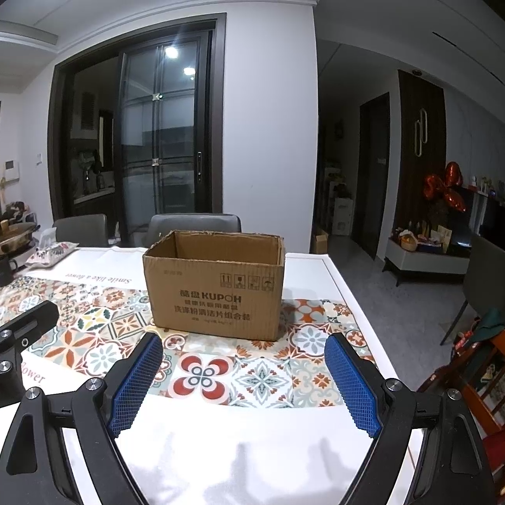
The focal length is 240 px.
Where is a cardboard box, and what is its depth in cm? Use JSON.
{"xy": [211, 282], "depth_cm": 36.9}
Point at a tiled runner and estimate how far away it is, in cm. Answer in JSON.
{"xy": [100, 325], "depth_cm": 42.5}
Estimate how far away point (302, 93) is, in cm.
116.5
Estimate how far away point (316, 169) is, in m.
1.373
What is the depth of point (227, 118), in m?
1.271
